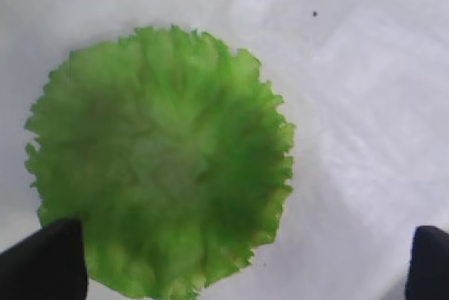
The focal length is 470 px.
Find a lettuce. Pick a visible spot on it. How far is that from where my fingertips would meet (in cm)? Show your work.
Where the fingertips would meet: at (252, 246), depth: about 12.2 cm
Lettuce: at (160, 160), depth: about 20.0 cm
Ahead = object depth - fingertip depth = 20.0 - 12.2 = 7.8 cm
Right of the fingertips: about -4.0 cm
Down from the fingertips: about -2.1 cm
Straight-line distance = sqrt(ahead^2 + right^2 + down^2) = sqrt(7.8^2 + (-4.0)^2 + (-2.1)^2) = 9.0 cm
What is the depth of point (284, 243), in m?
0.21
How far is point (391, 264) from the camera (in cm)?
21.2
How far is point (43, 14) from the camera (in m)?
0.22
